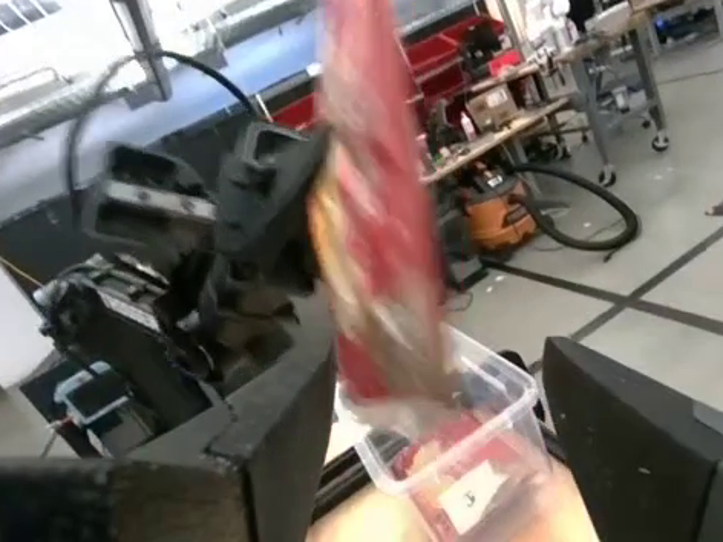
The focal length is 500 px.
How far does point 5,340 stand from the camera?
4699 millimetres

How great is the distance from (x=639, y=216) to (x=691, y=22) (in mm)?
4166

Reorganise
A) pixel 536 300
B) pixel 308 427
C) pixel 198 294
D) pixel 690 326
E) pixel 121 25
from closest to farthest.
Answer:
pixel 308 427 < pixel 198 294 < pixel 690 326 < pixel 536 300 < pixel 121 25

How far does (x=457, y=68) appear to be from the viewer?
4664 mm

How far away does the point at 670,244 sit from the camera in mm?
2424

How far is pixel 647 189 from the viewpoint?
310.2cm

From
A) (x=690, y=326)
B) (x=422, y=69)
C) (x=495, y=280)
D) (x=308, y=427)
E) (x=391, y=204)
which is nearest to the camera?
(x=308, y=427)

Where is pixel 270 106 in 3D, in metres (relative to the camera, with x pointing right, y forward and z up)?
(-0.818, 4.535, 1.489)

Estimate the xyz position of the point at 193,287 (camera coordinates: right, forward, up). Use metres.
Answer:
(-0.115, 0.349, -0.011)

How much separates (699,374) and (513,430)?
1566 millimetres

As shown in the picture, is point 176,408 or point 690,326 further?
point 690,326

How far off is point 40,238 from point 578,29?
14.530ft

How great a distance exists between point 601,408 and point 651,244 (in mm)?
2855

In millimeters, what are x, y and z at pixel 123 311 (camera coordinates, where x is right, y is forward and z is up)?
(-204, 437, -35)

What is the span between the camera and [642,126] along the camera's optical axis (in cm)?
399.2

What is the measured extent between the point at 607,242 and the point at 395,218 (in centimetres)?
286.6

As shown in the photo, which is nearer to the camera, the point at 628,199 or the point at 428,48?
the point at 628,199

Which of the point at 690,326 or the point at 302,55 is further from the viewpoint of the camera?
the point at 302,55

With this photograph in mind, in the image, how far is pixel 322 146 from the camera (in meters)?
0.195

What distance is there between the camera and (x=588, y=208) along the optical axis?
10.644ft

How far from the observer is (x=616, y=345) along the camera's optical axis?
1970mm

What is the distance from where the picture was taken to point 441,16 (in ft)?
16.236

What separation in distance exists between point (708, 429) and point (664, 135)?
4285 mm
